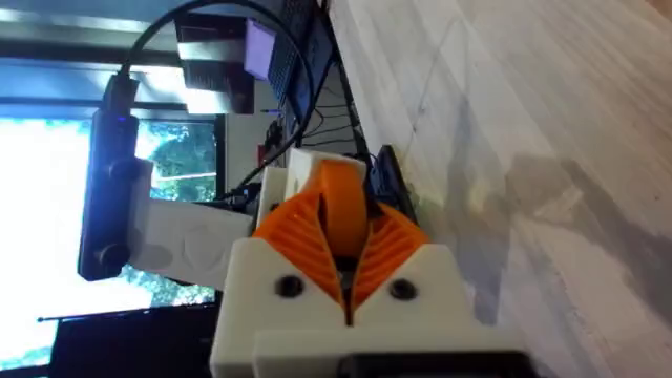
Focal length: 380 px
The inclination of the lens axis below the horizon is 16 degrees.
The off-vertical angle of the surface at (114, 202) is 32 degrees.
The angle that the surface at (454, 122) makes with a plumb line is 90 degrees.
